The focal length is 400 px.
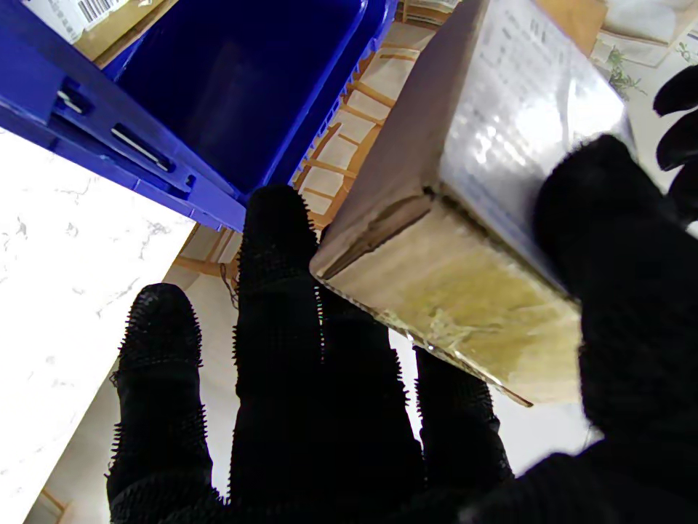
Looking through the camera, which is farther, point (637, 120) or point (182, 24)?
point (637, 120)

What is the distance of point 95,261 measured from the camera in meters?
0.362

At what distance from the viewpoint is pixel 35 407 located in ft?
1.256

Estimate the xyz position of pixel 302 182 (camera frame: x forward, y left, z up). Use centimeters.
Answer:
(66.7, 7.6, 13.2)

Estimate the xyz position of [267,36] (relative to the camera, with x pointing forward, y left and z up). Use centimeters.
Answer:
(29.1, 5.8, 16.2)

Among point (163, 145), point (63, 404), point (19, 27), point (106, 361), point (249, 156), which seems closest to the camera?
point (19, 27)

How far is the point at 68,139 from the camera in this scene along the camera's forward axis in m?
0.124

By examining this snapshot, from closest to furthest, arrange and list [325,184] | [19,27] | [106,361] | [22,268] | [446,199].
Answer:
[446,199] < [19,27] < [22,268] < [106,361] < [325,184]

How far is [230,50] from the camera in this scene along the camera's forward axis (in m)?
0.292

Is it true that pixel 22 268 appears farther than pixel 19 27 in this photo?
Yes

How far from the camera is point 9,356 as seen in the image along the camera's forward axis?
12.81 inches

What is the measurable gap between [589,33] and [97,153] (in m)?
0.948

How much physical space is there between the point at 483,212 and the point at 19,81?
110 mm

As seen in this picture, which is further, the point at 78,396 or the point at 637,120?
the point at 637,120

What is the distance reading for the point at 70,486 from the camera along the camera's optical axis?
0.507m

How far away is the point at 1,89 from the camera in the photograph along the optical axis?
0.094 m

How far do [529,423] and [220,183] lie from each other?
475 mm

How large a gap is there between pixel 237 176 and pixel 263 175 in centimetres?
1.7

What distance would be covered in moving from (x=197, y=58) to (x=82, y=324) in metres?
0.266

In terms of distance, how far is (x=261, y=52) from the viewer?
0.950 feet

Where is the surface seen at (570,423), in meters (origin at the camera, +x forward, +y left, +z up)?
(0.485, -0.283, -0.206)

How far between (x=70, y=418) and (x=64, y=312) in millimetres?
157

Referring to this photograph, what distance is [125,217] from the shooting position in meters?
0.369
